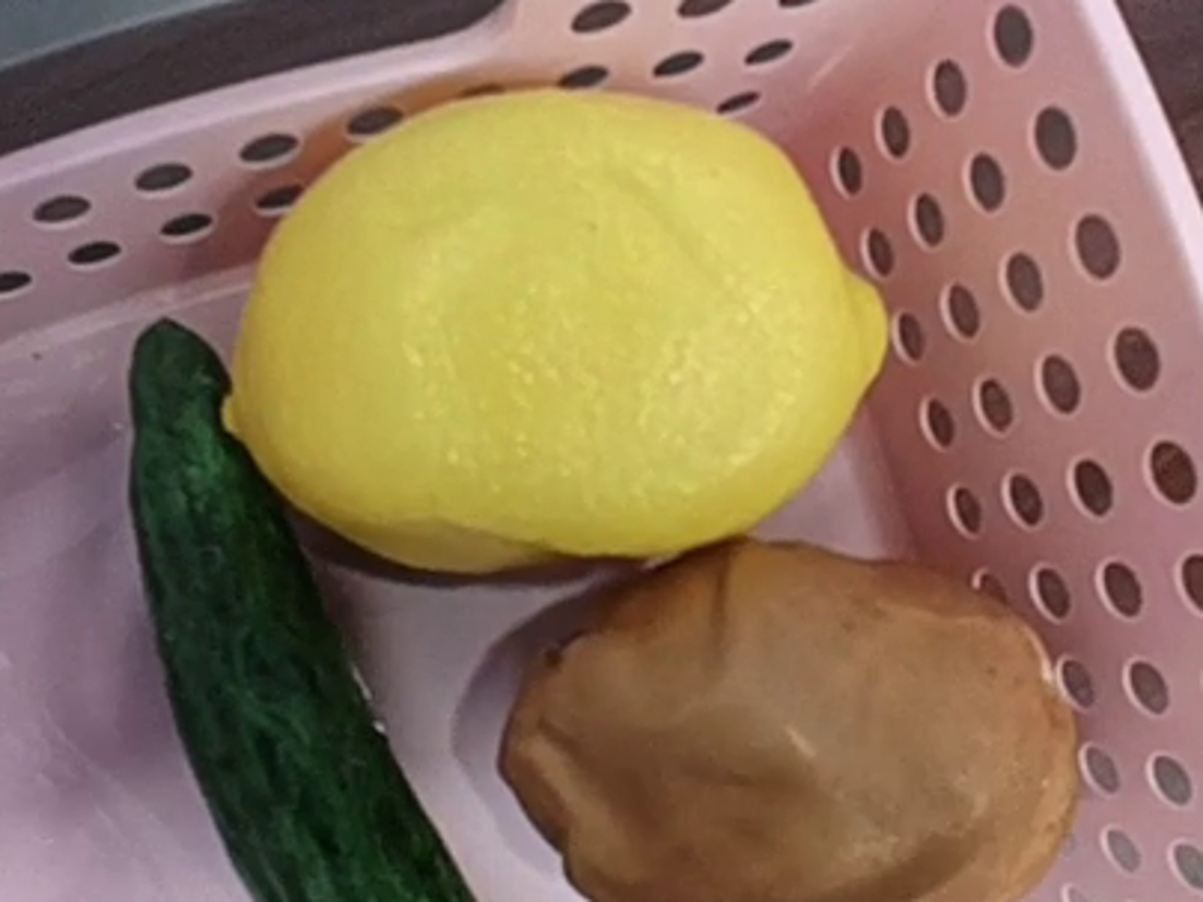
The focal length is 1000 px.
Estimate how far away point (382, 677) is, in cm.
14.8
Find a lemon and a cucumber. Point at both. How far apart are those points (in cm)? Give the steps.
Lemon: pixel (561, 322), depth ≈ 10.7 cm
Cucumber: pixel (308, 793), depth ≈ 11.7 cm
Offset across the image ≈ 6.8 cm
Depth offset = 11.7 - 10.7 = 1.0 cm
Straight-line distance = √(offset across the image² + depth offset²) = √(6.8² + 1.0²) = 6.9 cm
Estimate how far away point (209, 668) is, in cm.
11.8
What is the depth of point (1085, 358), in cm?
12.4
